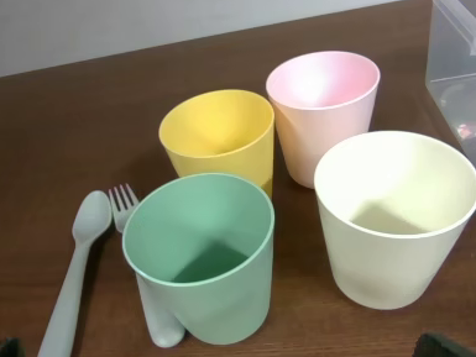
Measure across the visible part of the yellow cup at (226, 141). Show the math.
Actual size: about 7.2 cm
Edge pixels: (161, 140), (272, 143)
Size in pixels = sqrt((272 - 161)^2 + (143 - 140)^2) = 111 px
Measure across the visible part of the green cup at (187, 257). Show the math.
Actual size: about 7.2 cm
Edge pixels: (124, 255), (271, 261)
Size in pixels = sqrt((271 - 124)^2 + (261 - 255)^2) = 147 px
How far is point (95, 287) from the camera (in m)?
0.295
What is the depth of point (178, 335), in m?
0.250
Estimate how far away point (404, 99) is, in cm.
38.1
